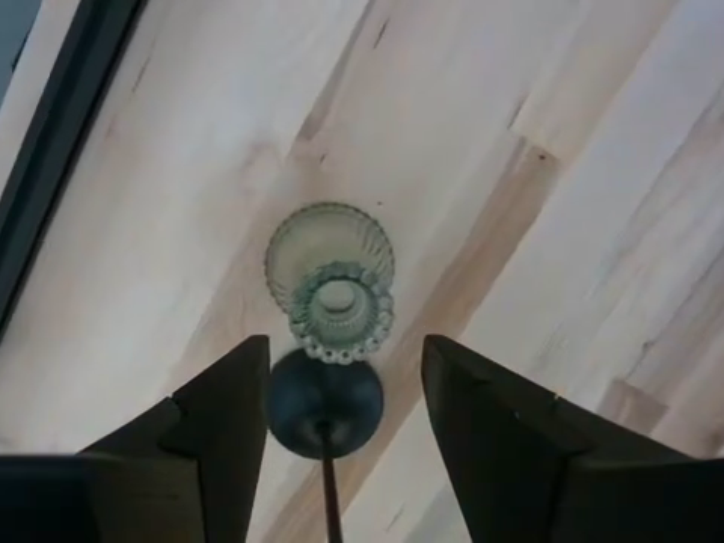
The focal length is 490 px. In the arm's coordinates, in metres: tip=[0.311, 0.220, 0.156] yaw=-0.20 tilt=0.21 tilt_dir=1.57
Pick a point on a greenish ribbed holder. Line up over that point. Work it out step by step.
Greenish ribbed holder: pixel (343, 273)
Going straight down, the gripper lands at: (341, 301)
Gap right in the picture ≈ 0.001 m
Gap up in the picture ≈ 0.010 m
Picture right, in the arm's axes = (cos(yaw), sin(yaw)) = (cos(-0.20), sin(-0.20)) = (0.980, -0.199)
Picture up, in the arm's axes = (-sin(yaw), cos(yaw)) = (0.199, 0.980)
Move = gap right × picture right + gap up × picture up = 0.001 × (0.980, -0.199) + 0.010 × (0.199, 0.980) = (0.003, 0.010) m
New position = tip + move = (0.311, 0.220) + (0.003, 0.010) = (0.314, 0.230) m
Length of the move = √(0.003² + 0.010²) = 0.010 m
Lined up before the move (within 0.02 m)? 0.010 < 0.02, so yes
